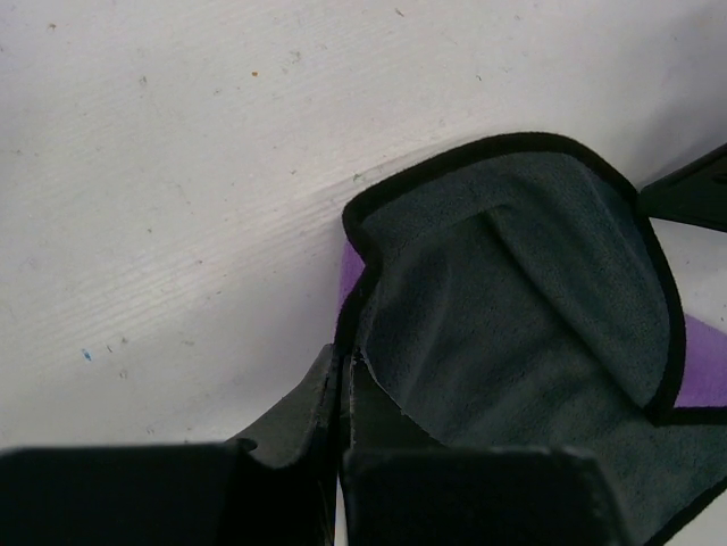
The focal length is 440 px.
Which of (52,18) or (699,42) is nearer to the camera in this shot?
(52,18)

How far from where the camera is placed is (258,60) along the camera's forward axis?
0.22m

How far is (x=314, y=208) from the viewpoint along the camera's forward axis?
0.23m

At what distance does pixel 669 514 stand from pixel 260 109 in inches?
12.95

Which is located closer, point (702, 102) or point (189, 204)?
point (189, 204)

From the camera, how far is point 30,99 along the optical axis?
20.4 cm

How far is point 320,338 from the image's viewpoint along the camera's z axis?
0.751ft

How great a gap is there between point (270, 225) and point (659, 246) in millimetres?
218

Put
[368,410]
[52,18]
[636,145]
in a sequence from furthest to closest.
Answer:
[636,145] → [52,18] → [368,410]

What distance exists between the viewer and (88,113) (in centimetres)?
20.8

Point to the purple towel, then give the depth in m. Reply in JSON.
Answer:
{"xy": [512, 295], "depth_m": 0.248}

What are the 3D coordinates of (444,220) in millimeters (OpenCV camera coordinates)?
(39, -30, 232)

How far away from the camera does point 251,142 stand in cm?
22.0

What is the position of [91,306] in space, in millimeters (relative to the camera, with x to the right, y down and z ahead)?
(-135, 14, 211)

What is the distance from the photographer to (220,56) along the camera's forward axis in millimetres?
217

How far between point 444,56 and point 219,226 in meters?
0.15

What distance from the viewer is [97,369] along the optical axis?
21.2cm

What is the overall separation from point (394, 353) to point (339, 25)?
0.17 m
